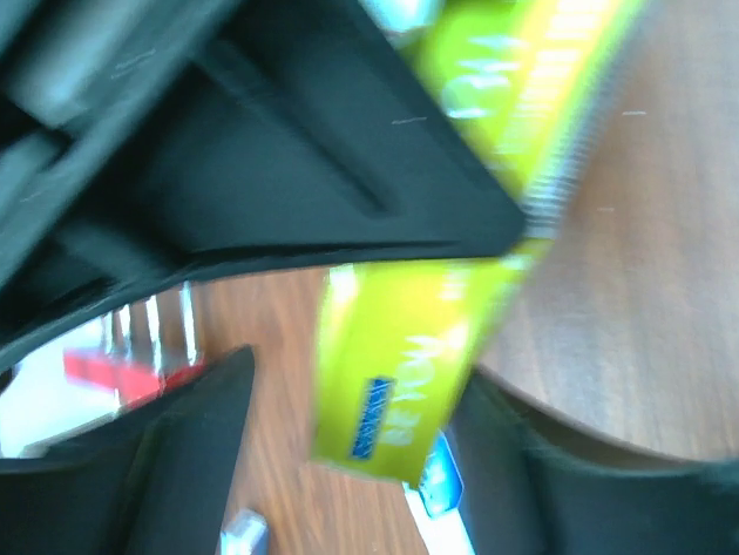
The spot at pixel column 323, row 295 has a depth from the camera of 370 mm.
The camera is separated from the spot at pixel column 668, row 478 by 41 mm.
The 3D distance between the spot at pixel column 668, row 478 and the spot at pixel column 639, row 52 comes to 246 mm.
